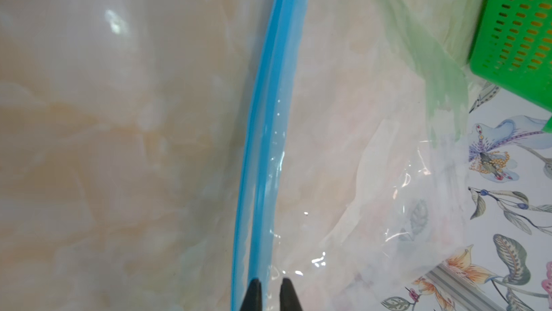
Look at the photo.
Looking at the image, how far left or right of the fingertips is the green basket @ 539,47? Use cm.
right: 22.0 cm
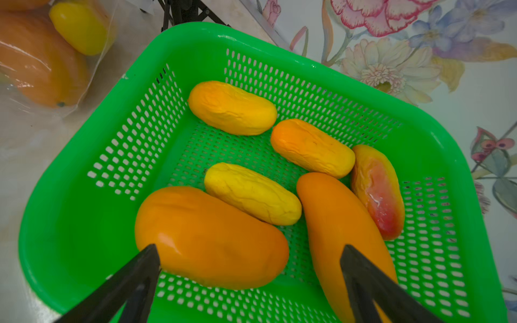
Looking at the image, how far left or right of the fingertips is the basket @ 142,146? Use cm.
left: 11.5 cm
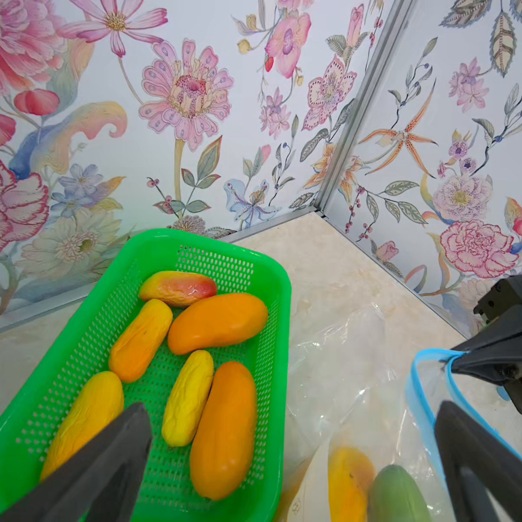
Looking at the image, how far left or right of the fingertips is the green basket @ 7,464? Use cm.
left: 24.7 cm
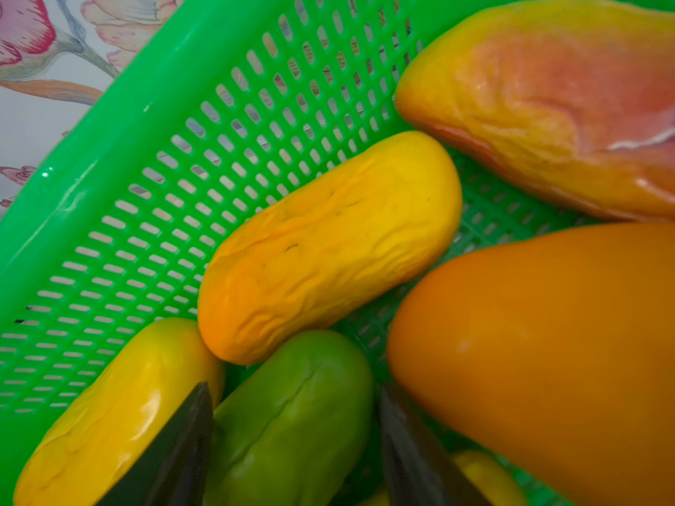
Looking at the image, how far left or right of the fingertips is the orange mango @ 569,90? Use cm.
right: 7.5 cm
